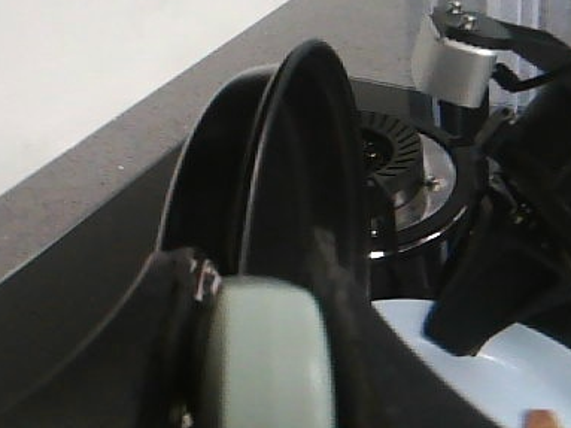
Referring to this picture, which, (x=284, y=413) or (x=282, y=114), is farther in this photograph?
(x=282, y=114)

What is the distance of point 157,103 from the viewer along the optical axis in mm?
747

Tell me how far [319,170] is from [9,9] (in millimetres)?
420

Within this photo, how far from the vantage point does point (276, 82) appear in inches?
6.55

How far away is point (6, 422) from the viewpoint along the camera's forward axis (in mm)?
69

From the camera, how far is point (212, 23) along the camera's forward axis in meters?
0.781

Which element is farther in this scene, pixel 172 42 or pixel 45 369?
pixel 172 42

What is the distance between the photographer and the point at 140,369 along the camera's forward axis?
0.082 metres

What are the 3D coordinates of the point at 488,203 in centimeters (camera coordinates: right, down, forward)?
(8.9, -0.5, 32.6)

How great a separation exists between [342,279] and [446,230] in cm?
39.2

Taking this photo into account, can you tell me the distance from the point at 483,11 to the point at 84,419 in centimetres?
81.4

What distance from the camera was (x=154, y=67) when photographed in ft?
2.383

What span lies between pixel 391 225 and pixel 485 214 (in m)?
0.169

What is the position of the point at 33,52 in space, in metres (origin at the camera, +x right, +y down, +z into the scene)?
(-0.214, -0.136, 0.605)

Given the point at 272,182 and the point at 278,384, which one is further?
the point at 272,182

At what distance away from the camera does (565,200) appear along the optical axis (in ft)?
0.958

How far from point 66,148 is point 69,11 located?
12.5cm

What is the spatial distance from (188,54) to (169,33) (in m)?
0.038

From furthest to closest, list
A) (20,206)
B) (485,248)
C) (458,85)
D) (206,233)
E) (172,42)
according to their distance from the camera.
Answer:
(172,42) > (20,206) > (485,248) > (458,85) > (206,233)

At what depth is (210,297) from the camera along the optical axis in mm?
102

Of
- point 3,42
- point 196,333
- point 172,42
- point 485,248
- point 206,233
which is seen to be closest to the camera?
point 196,333

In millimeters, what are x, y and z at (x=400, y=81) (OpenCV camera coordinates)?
(111, -128, 703)

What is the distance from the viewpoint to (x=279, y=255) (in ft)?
0.785
